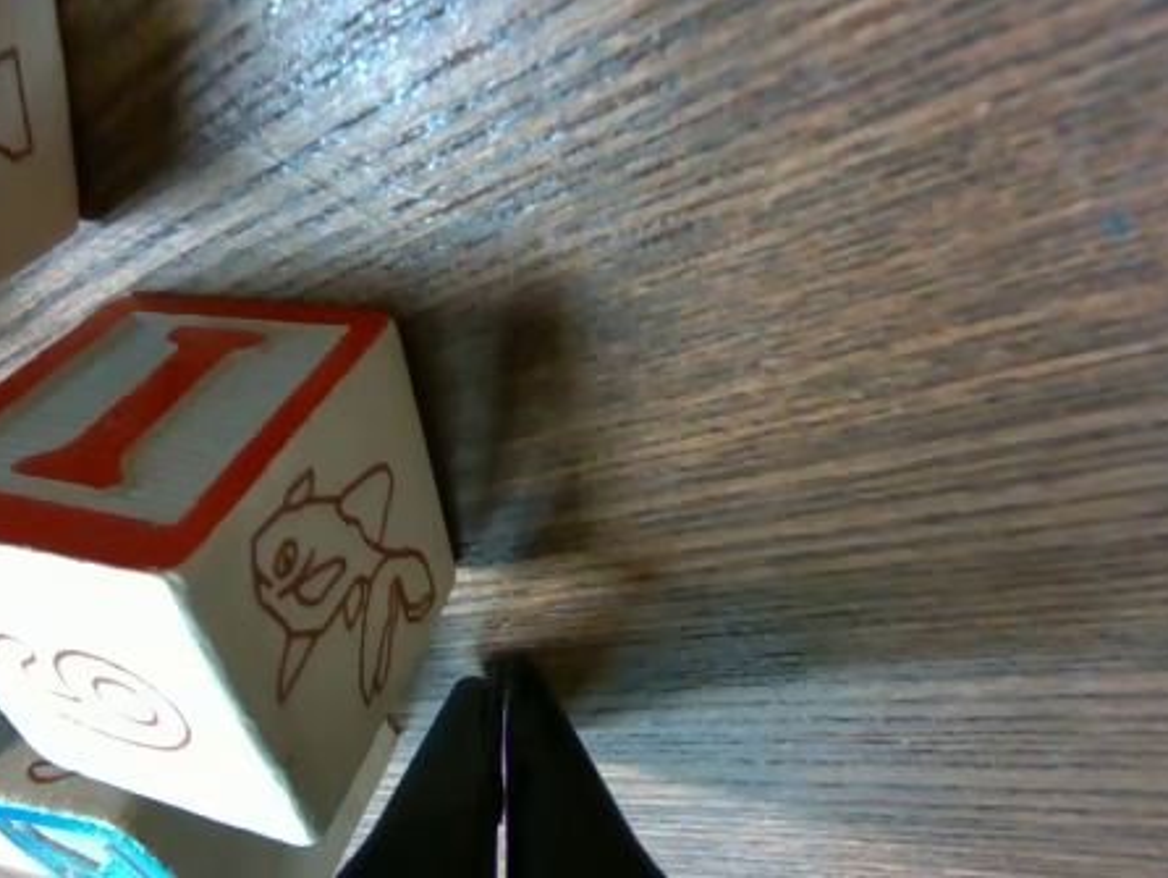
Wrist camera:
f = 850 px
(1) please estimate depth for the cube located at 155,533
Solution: 5.1 centimeters.
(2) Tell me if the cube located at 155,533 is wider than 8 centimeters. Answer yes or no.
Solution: No.
